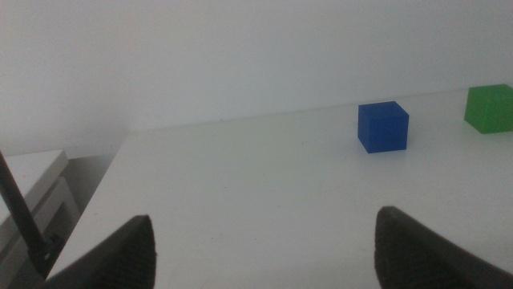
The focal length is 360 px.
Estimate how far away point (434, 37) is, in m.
0.609
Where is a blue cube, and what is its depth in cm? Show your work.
Pixel: (382, 127)
Edges: (357, 127), (407, 127)
Span in the image = 407 − 357 = 50 px
Actual span ≈ 6.7 cm
Distance from the camera = focal length × actual span ÷ span in the image = 360 × 6.7 ÷ 50 = 48.2 cm
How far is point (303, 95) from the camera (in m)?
0.647
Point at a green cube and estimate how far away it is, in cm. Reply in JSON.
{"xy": [490, 108], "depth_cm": 48.8}
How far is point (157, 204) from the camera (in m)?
0.458
